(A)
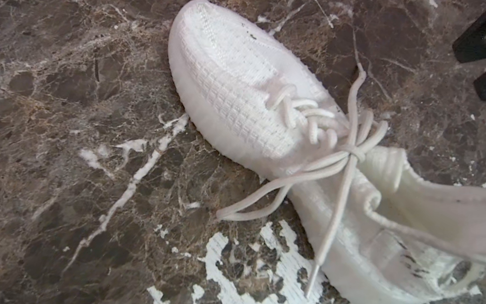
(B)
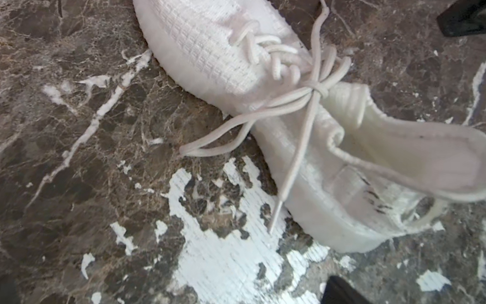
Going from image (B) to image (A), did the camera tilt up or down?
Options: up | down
up
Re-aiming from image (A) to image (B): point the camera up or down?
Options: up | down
down
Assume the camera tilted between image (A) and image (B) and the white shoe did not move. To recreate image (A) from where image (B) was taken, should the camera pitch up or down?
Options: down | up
up
